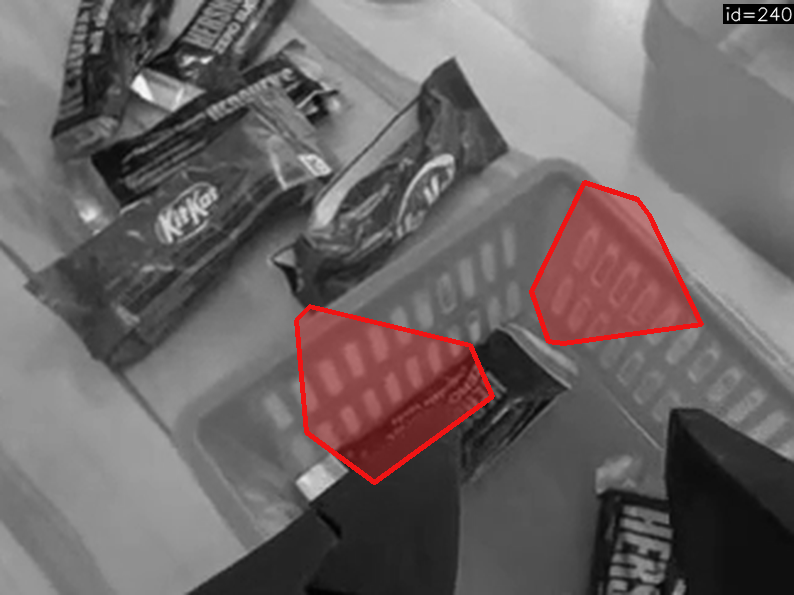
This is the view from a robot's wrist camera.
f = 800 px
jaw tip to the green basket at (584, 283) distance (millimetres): 110
